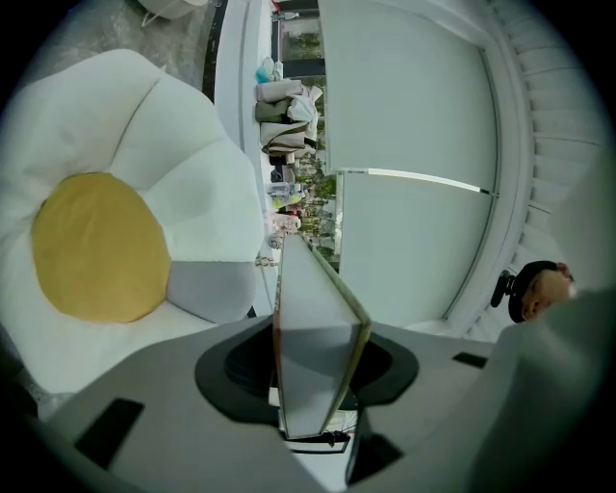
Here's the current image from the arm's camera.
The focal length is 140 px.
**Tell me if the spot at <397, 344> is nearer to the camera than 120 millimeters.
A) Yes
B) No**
A

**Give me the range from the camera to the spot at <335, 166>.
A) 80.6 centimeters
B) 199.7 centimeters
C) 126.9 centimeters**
A

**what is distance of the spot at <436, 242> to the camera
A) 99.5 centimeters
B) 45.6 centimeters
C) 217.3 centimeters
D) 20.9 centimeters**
A

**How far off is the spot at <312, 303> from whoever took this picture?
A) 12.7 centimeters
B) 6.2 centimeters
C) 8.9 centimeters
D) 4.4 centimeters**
C

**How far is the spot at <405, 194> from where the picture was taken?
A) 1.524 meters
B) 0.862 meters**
B

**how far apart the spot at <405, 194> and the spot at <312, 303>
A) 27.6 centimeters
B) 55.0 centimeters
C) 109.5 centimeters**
C

